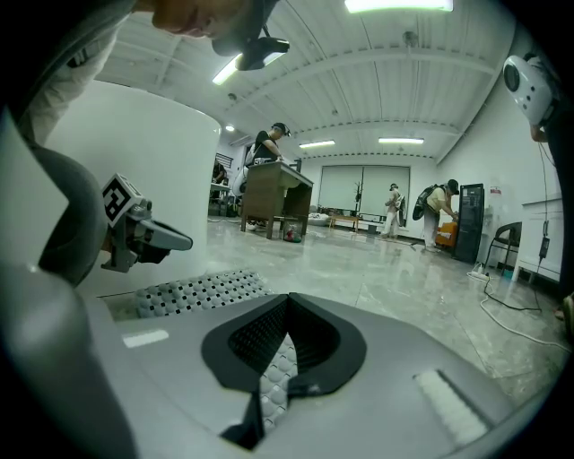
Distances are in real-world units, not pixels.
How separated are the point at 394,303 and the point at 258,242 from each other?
36.72 inches

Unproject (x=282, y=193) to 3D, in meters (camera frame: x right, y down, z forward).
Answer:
(-0.055, -0.371, 1.402)

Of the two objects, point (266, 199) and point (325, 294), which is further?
point (266, 199)

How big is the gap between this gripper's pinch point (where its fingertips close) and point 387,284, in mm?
656

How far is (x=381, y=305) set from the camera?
0.37 metres

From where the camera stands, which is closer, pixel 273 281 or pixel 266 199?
pixel 273 281

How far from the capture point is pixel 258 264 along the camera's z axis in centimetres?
63.8

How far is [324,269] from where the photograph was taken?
2.198 ft

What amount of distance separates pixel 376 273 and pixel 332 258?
299 millimetres

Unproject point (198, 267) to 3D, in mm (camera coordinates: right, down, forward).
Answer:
(-303, 133, 401)

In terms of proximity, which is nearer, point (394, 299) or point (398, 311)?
point (398, 311)

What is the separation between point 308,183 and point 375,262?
114.7cm

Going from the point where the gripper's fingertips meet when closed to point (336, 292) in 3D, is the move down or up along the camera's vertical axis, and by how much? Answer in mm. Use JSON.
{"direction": "down", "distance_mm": 180}

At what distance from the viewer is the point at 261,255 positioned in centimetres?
77.3

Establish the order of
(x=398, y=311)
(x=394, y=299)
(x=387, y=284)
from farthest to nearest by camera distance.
(x=387, y=284)
(x=394, y=299)
(x=398, y=311)

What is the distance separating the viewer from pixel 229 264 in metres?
0.58

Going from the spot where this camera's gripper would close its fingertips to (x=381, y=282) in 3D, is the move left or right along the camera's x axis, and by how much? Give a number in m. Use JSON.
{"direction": "right", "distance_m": 0.447}

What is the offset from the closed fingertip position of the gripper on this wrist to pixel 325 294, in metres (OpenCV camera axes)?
(0.134, 0.176, 0.327)

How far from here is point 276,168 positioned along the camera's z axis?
114.5 centimetres

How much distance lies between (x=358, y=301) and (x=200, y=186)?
0.62 m

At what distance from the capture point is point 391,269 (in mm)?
727

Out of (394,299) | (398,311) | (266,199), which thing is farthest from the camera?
(266,199)

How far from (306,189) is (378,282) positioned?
1.37 metres

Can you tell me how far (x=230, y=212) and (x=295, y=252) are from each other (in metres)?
2.48

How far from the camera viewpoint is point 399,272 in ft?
2.20

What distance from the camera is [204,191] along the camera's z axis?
14.94 inches

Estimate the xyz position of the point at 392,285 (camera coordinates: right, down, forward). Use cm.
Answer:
(47.9, 26.3, 50.7)
